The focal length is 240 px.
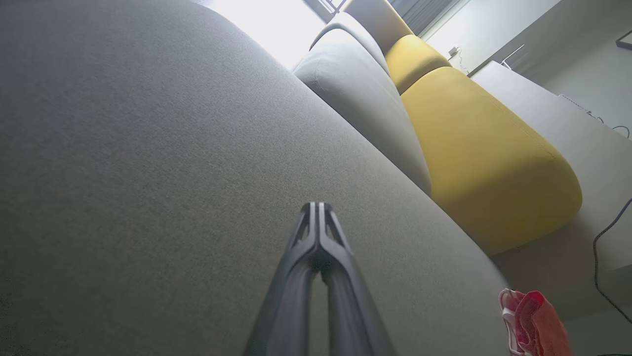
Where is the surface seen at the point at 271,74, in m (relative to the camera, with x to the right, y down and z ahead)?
(-0.068, -0.172, 0.362)

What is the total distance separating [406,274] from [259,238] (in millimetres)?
196

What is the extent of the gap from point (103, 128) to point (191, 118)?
0.212 feet

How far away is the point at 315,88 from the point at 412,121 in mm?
827

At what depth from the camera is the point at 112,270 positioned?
12.8 centimetres

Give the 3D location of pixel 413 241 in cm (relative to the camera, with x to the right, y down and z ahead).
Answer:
(14.0, 7.6, 34.6)

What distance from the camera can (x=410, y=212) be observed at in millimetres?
397

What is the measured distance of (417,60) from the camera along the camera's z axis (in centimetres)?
170.2

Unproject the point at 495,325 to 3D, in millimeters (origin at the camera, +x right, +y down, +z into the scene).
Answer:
(303, 232, 393)

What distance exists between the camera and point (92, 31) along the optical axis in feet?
0.652

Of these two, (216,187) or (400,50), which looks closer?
(216,187)

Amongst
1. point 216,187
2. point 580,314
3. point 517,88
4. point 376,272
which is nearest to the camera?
point 216,187

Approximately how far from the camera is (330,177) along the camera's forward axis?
0.969ft

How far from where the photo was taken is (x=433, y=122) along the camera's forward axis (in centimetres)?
111.6

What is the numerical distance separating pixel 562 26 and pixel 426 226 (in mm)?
2056

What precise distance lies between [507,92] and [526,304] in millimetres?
1375

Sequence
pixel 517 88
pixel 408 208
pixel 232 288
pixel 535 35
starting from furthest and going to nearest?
pixel 535 35, pixel 517 88, pixel 408 208, pixel 232 288

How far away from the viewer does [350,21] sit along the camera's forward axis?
6.402 ft

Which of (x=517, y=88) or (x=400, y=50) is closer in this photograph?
(x=517, y=88)

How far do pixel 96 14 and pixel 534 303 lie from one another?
733 millimetres

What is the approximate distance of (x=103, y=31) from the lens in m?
0.206

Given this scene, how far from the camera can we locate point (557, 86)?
4.496ft

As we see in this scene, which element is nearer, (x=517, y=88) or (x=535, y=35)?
(x=517, y=88)
